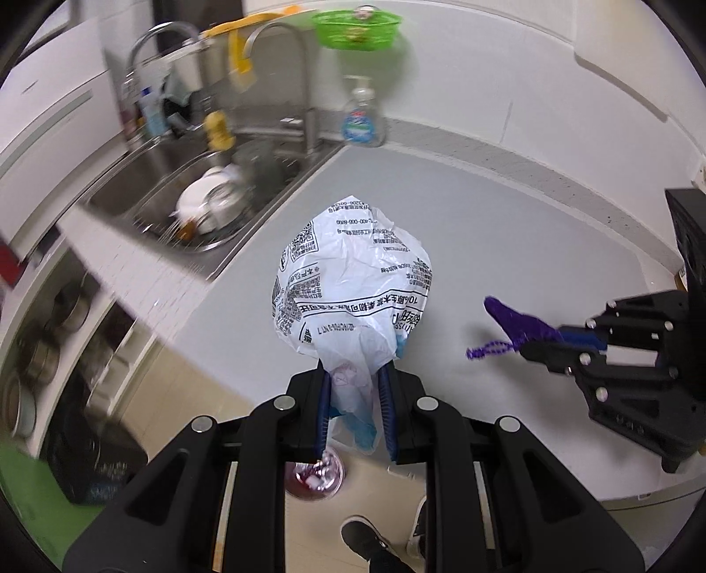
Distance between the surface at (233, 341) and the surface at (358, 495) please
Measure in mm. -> 843
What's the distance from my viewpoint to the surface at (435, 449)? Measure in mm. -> 60
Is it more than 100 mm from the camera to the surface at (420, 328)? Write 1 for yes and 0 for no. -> 1
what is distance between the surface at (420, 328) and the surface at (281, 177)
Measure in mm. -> 380
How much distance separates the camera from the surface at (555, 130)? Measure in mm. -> 330
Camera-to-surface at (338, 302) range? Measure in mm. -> 121
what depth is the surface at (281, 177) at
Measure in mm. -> 474
